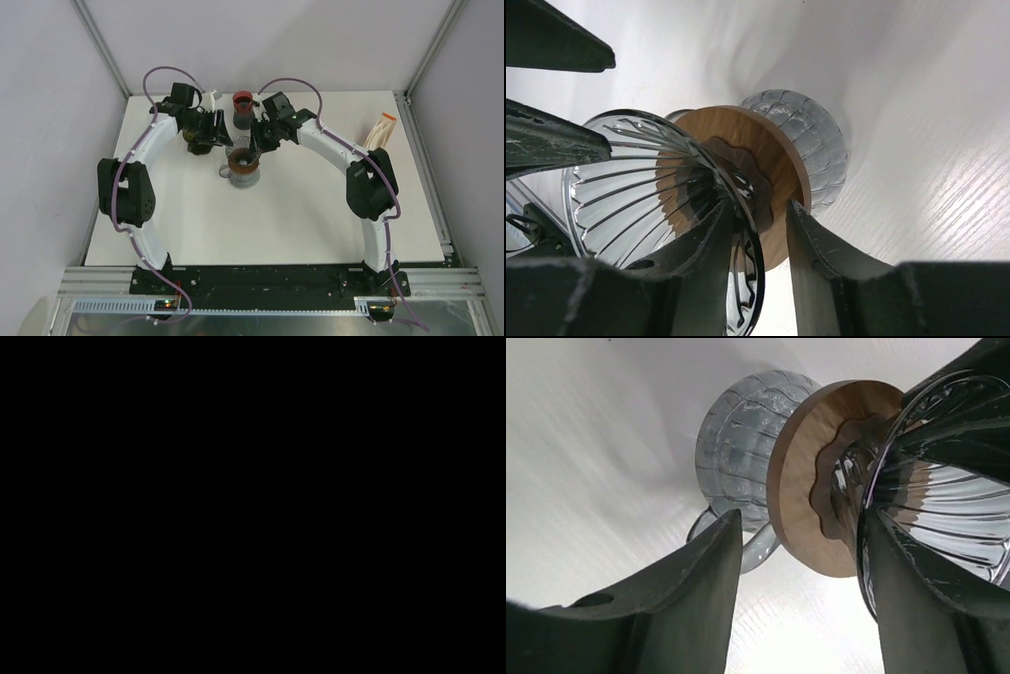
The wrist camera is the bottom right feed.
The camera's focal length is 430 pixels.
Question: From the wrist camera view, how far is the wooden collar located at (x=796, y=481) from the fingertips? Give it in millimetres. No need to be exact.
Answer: 45 mm.

